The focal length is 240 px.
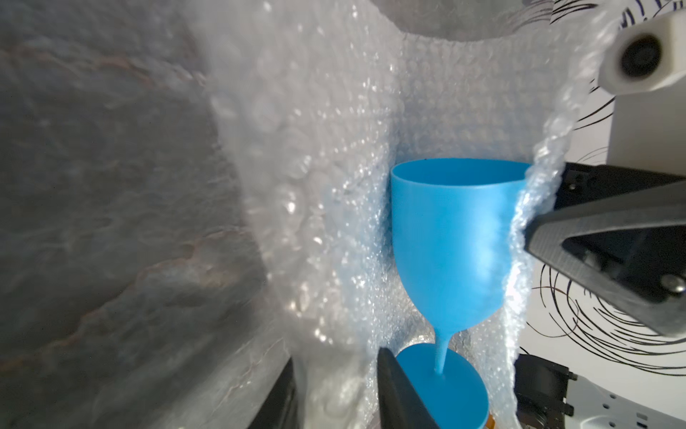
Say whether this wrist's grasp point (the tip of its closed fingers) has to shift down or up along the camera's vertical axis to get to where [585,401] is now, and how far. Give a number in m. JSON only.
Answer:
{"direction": "down", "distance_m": 0.179}

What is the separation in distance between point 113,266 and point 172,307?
0.067 ft

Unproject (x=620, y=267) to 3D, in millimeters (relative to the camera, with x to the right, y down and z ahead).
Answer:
(125, 21, 107)

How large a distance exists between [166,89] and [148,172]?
0.070 feet

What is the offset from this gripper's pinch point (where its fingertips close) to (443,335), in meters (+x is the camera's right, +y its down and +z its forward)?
(0.062, 0.017, 0.050)

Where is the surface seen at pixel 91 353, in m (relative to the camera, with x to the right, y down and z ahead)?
(-0.066, 0.034, 0.063)

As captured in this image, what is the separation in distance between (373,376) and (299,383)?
103 mm

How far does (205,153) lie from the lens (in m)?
0.07

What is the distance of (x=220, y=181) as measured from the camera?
0.08m

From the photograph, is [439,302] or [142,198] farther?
[439,302]

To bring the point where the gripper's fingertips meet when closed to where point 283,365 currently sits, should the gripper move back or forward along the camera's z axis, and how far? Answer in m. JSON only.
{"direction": "forward", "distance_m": 0.023}

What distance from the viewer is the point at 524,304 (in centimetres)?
13.0

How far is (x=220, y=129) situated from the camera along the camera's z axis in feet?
0.25

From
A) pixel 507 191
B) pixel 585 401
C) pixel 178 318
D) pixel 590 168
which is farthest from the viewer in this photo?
pixel 585 401

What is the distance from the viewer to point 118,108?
58 millimetres

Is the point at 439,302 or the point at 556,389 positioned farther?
the point at 556,389

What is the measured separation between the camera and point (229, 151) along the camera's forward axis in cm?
7.9

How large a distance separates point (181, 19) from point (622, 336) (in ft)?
2.79

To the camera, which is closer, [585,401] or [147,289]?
[147,289]

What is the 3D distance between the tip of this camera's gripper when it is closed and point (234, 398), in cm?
4.9

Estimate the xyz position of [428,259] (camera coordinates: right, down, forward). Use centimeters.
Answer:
(4.5, 2.0, 12.3)

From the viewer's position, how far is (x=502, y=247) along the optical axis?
0.361ft

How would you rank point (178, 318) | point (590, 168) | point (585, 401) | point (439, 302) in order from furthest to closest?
point (585, 401)
point (590, 168)
point (439, 302)
point (178, 318)

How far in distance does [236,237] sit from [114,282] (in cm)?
3.4

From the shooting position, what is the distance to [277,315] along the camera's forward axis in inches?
4.27

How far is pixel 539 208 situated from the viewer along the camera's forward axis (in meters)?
0.11
